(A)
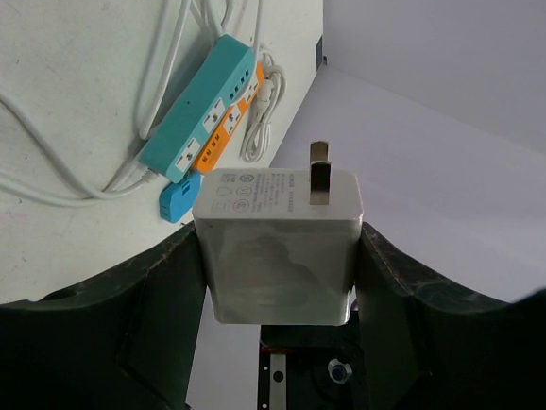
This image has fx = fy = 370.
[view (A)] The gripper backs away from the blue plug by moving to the right.
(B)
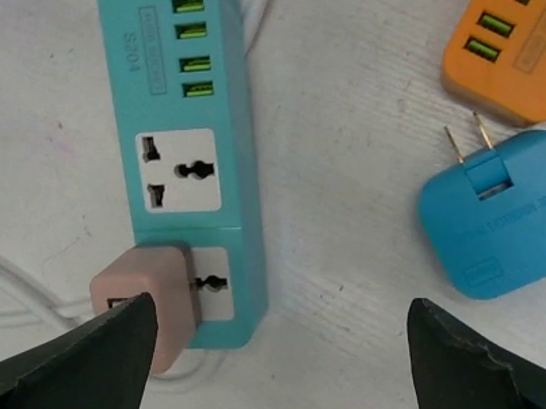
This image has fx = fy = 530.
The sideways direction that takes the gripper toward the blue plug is right.
